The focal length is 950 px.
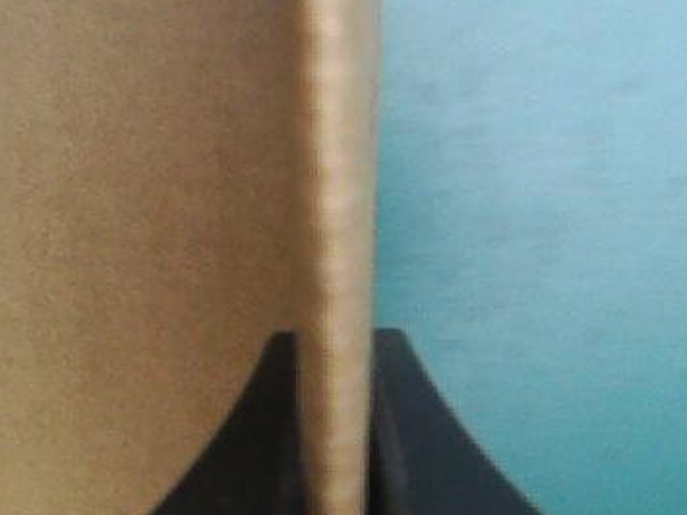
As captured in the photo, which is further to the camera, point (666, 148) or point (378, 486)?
point (666, 148)

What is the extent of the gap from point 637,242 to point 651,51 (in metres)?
0.049

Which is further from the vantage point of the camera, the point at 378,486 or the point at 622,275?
the point at 622,275

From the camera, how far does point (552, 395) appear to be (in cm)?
25.6

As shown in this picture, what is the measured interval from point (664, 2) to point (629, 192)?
0.161 ft

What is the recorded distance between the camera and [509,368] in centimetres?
25.4

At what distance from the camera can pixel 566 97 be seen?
0.798 ft

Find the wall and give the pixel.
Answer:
(341, 78)

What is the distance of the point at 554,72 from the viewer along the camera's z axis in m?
0.242

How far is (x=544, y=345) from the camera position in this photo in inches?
9.98

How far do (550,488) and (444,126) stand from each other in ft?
0.323

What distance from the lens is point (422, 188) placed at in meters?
0.244

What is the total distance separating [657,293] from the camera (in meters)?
0.253

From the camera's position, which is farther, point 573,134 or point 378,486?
point 573,134

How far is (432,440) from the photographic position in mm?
94

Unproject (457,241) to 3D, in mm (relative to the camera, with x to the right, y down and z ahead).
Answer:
(29, -4, 247)

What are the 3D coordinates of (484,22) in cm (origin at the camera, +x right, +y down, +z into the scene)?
(3.6, -6.0, 23.9)

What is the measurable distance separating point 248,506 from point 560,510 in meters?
0.194
